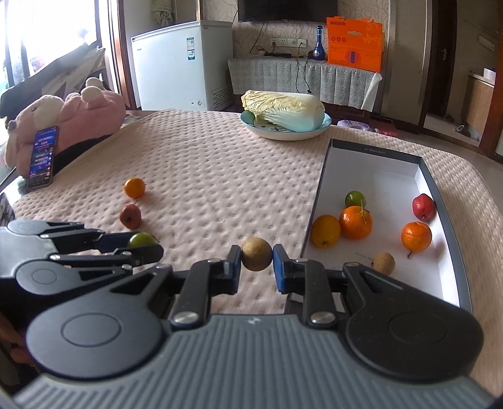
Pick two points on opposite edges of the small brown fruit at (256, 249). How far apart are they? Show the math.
Actual size ≈ 2.0 cm
Edges: (256, 237), (256, 271)
Apparent size = 271 − 237 = 34 px
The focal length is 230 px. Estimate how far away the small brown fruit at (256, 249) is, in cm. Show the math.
Distance from the camera = focal length × actual size / apparent size = 230 × 2.0 / 34 = 13.5 cm
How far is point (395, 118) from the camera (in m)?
1.780
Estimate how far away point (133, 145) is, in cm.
48.2
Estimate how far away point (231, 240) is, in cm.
26.0
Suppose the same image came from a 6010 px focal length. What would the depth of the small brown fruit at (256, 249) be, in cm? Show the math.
Distance from the camera = focal length × actual size / apparent size = 6010 × 2.0 / 34 = 353.5 cm
